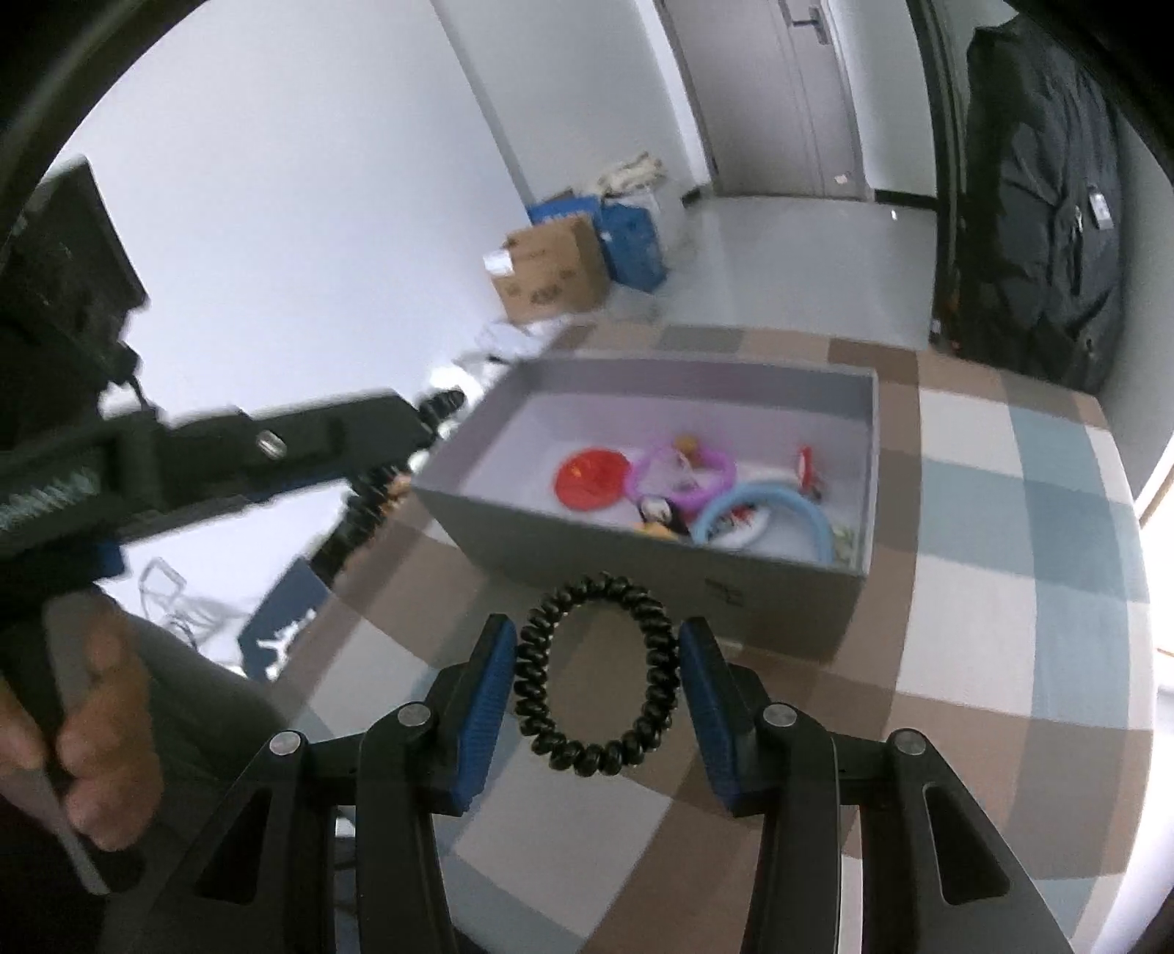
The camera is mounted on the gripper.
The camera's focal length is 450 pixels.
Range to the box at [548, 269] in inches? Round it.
39in
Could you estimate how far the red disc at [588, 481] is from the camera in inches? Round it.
9in
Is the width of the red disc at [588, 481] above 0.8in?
Yes
